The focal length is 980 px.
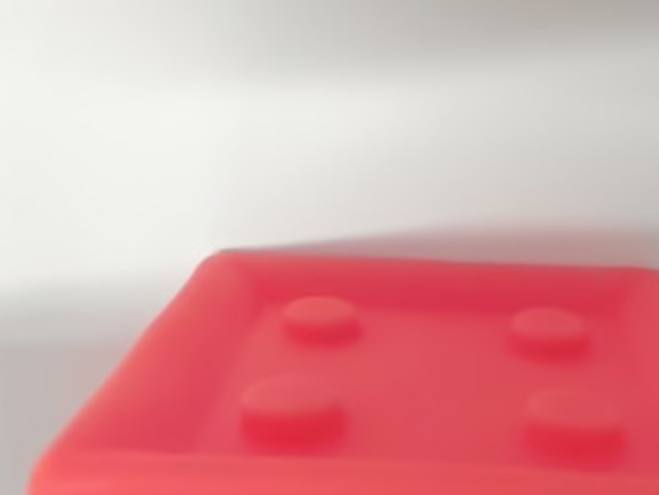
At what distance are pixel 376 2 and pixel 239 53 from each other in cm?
1.6

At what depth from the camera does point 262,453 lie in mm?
75

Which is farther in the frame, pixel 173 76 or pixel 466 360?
pixel 173 76

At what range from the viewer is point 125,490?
0.07 m

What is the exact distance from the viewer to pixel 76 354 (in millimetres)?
123

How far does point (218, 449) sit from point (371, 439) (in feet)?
0.04

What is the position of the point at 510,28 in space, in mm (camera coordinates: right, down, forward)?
(20, -24, 107)

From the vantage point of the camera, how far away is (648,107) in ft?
0.35

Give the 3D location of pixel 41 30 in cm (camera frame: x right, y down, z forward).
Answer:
(-3.1, -2.4, 11.3)

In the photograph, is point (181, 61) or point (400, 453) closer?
point (400, 453)

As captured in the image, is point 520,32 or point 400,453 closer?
point 400,453

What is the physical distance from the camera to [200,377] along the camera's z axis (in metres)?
0.09

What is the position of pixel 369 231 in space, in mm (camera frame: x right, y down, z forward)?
(5, -2, 115)

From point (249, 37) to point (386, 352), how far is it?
0.133 ft

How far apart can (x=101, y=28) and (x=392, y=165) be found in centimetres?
3.5

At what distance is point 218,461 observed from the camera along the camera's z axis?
0.07 m

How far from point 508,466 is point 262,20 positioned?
61mm

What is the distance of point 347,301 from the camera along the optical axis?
0.336ft

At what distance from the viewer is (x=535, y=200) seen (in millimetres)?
112

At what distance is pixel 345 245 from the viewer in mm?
115

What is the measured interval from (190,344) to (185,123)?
0.03 meters
